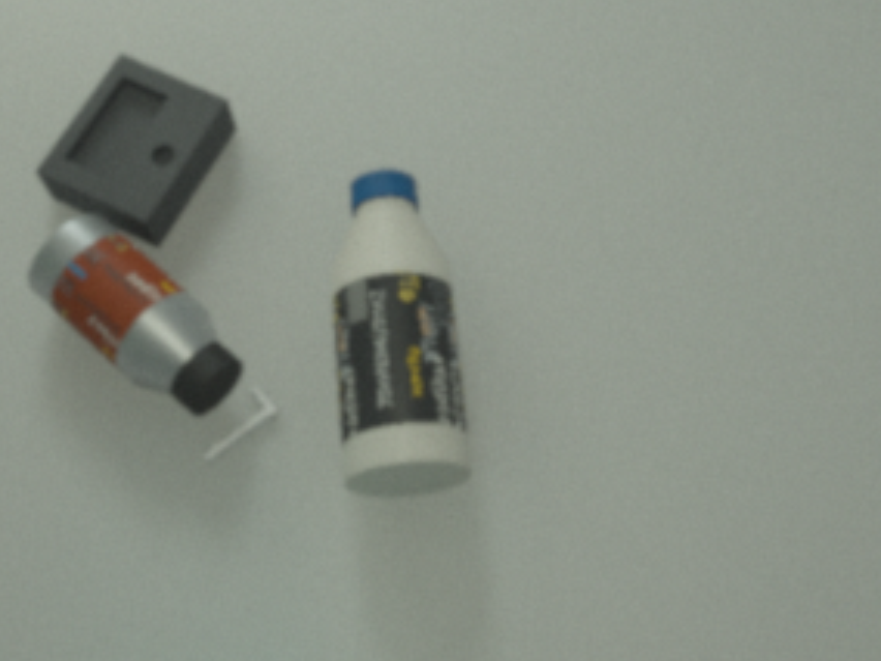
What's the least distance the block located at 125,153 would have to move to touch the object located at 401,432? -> 7.2 cm
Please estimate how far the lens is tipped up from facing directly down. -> 22°
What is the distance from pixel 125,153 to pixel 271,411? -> 14.0 cm
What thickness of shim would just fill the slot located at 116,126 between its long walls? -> 2.6 cm
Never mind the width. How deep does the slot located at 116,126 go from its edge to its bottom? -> 0.8 cm
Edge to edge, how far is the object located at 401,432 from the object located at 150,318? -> 3.9 cm
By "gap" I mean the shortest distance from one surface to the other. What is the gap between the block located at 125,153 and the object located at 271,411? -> 8.5 cm
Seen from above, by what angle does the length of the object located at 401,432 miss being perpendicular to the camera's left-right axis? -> 2°
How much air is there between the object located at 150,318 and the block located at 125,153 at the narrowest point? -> 0.6 cm
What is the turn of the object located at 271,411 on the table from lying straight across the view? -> 39°
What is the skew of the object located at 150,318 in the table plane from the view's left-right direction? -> 42°
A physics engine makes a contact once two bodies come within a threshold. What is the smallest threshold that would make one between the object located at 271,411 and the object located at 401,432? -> 3.2 cm
